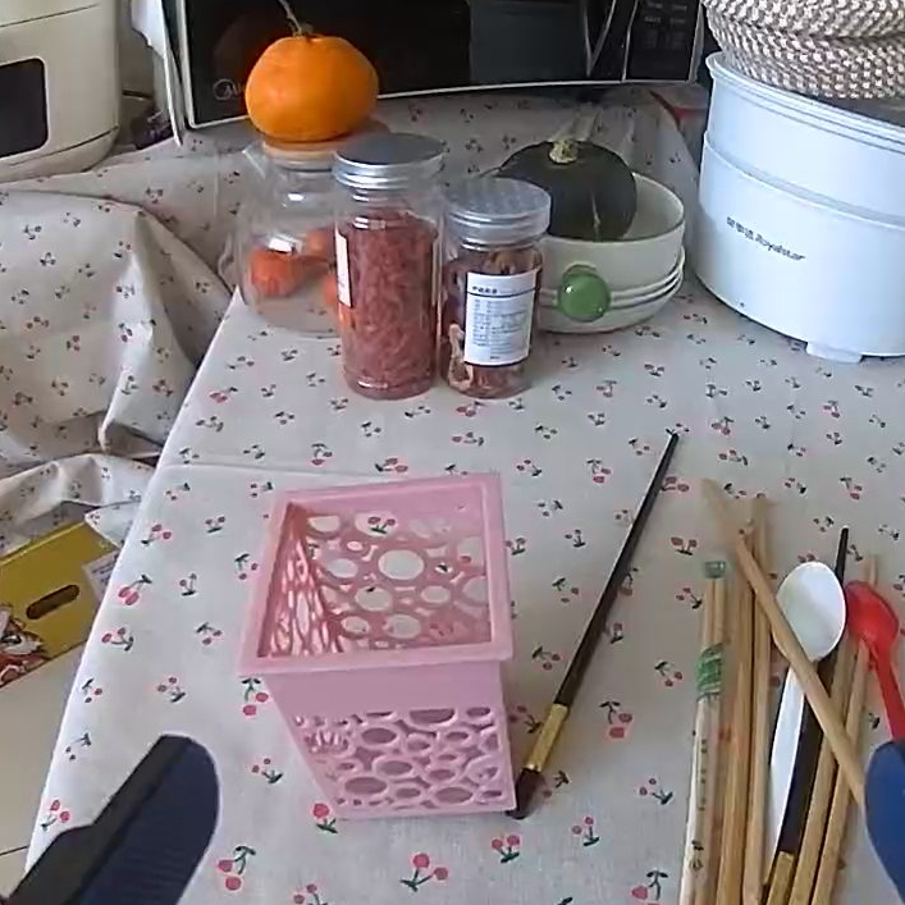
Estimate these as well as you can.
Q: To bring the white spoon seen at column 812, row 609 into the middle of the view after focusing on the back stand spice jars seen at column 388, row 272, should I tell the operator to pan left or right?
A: right
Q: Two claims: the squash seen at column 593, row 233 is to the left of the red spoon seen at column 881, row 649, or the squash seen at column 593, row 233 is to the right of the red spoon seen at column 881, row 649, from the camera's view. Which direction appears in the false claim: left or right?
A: right
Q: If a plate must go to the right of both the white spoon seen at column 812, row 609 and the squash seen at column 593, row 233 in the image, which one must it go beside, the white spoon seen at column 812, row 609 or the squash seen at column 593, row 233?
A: the white spoon
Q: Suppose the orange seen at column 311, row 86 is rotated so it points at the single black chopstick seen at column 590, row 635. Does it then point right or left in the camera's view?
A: right
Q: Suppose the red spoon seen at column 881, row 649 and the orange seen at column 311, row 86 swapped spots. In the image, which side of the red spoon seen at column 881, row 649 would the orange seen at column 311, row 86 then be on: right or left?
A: right
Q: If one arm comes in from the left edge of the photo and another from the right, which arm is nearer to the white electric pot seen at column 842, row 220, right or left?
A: right
